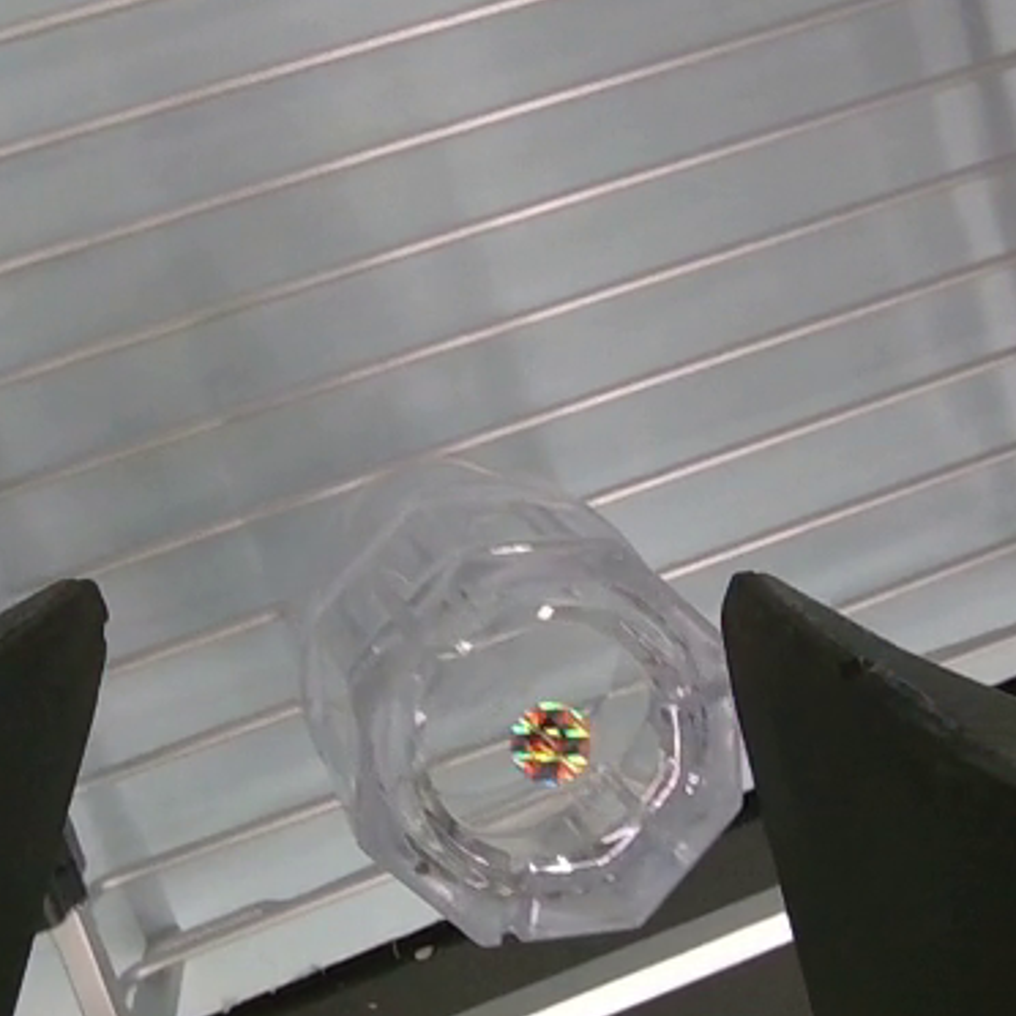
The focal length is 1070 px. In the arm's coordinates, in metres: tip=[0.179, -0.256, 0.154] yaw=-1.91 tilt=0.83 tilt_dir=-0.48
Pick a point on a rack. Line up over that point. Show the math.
Rack: pixel (285, 329)
Going straight down, the gripper lands at: (381, 564)
Error right in the image: about -0.013 m
Error up in the image: about 0.048 m
Image right, in the arm's axes = (cos(yaw), sin(yaw)) = (cos(-1.91), sin(-1.91)) = (-0.333, -0.943)
Image up, in the arm's axes = (-sin(yaw), cos(yaw)) = (0.943, -0.333)
Move = error right * image right + error up * image up = -0.013 * (-0.333, -0.943) + 0.048 * (0.943, -0.333) = (0.050, -0.004) m
Goal = tip + move = (0.179, -0.256) + (0.050, -0.004) = (0.229, -0.260) m
Distance to move = sqrt(0.050^2 + (-0.004)^2) = 0.050 m
Lined up to begin with (within 0.02 m)? 0.050 >= 0.02, so no
